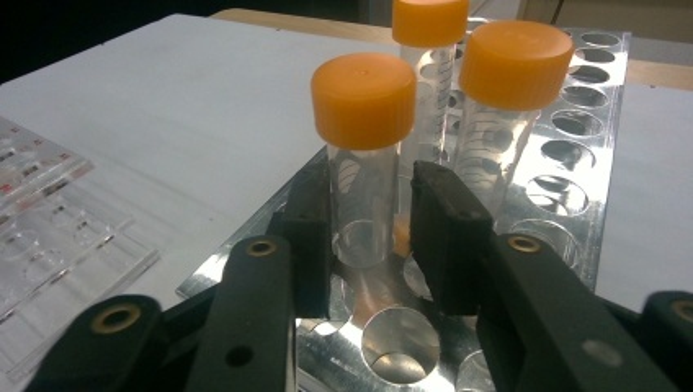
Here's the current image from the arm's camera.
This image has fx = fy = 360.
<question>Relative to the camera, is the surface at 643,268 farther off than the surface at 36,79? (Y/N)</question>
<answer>N</answer>
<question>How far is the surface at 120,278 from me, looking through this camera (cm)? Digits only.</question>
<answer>19.1</answer>
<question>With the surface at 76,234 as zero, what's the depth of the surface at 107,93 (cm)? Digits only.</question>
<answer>14.3</answer>
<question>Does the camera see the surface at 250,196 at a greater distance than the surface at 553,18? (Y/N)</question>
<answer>N</answer>
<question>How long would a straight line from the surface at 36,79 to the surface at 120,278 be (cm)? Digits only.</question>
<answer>35.2</answer>
